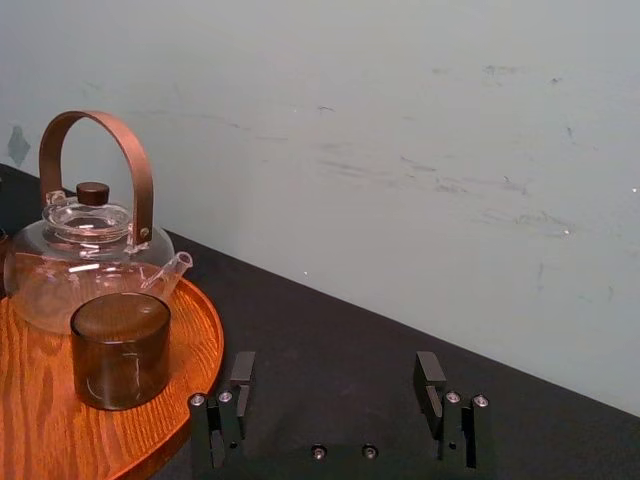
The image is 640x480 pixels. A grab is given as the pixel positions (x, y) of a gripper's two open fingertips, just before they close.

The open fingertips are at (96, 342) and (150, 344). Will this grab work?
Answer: No

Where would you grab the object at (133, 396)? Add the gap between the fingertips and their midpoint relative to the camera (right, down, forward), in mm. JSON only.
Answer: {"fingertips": [[52, 353], [185, 341]], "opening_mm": 86, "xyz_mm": [-144, 73, 284]}

